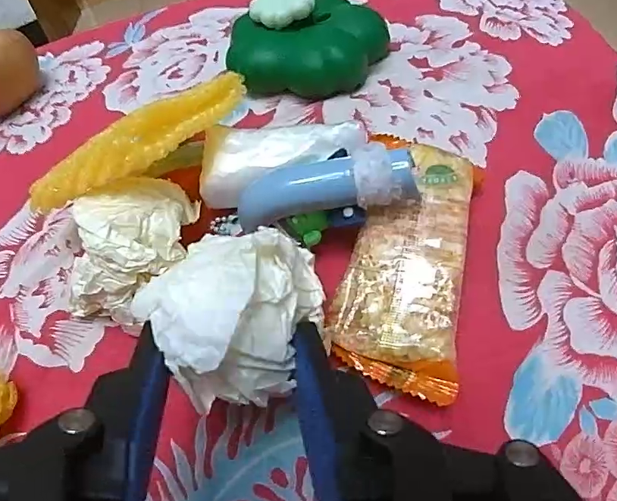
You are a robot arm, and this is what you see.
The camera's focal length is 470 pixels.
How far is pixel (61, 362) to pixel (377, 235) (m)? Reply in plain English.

roughly 0.135 m

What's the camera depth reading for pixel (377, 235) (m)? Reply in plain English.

The camera is 0.163 m from pixel (377, 235).

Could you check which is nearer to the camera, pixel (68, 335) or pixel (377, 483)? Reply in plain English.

Pixel (377, 483) sits closer.

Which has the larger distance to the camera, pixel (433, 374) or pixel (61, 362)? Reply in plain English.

That's pixel (61, 362).

